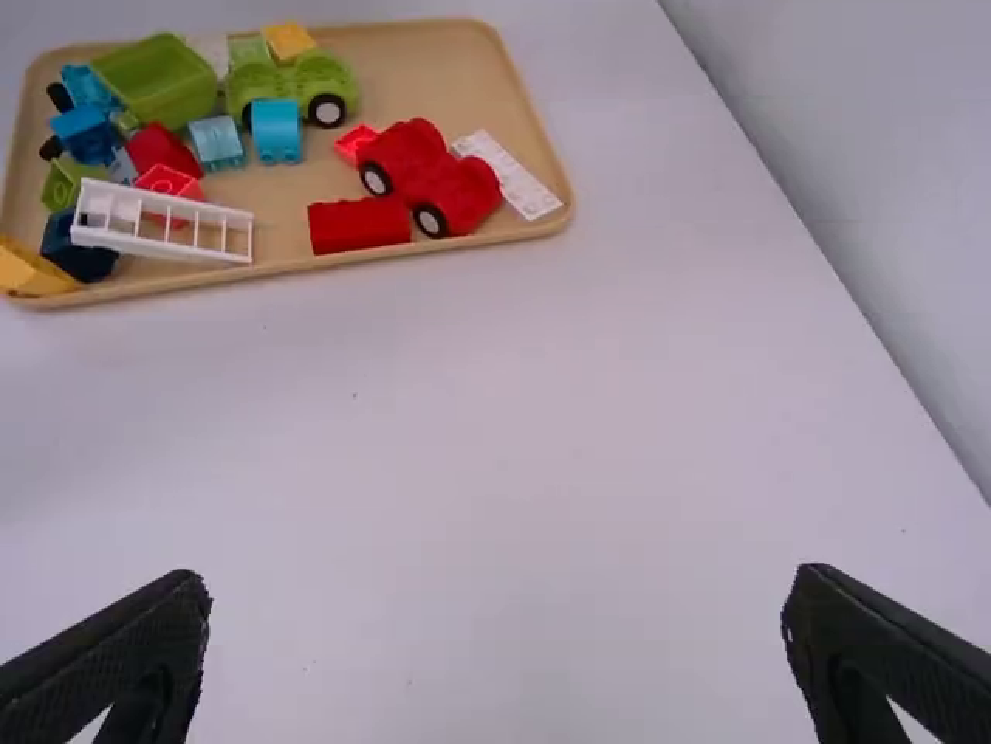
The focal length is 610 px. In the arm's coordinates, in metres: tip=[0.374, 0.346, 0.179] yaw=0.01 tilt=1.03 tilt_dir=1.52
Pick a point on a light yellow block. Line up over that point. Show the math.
Light yellow block: at (28, 275)
Going straight down, the gripper lands at: (461, 714)
Gap right in the picture ≈ -0.250 m
Gap up in the picture ≈ 0.213 m
Picture right, in the arm's axes = (cos(yaw), sin(yaw)) = (cos(0.01), sin(0.01)) = (1.000, 0.010)
Picture up, in the arm's axes = (-sin(yaw), cos(yaw)) = (-0.010, 1.000)
Move = gap right × picture right + gap up × picture up = -0.250 × (1.000, 0.010) + 0.213 × (-0.010, 1.000) = (-0.252, 0.210) m
Goal = tip + move = (0.374, 0.346) + (-0.252, 0.210) = (0.122, 0.556) m
Length of the move = √((-0.252)² + 0.210²) = 0.328 m
Lined up to begin with (within 0.02 m)? 0.328 ≥ 0.02, so no
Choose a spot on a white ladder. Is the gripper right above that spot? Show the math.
White ladder: at (115, 208)
Going straight down, the gripper lands at: (461, 714)
Gap right in the picture ≈ -0.215 m
Gap up in the picture ≈ 0.261 m
Picture right, in the arm's axes = (cos(yaw), sin(yaw)) = (cos(0.01), sin(0.01)) = (1.000, 0.010)
Picture up, in the arm's axes = (-sin(yaw), cos(yaw)) = (-0.010, 1.000)
Move = gap right × picture right + gap up × picture up = -0.215 × (1.000, 0.010) + 0.261 × (-0.010, 1.000) = (-0.218, 0.259) m
Goal = tip + move = (0.374, 0.346) + (-0.218, 0.259) = (0.156, 0.605) m
Length of the move = √((-0.218)² + 0.259²) = 0.339 m
Lined up (within 0.02 m)? 0.339 ≥ 0.02, so no
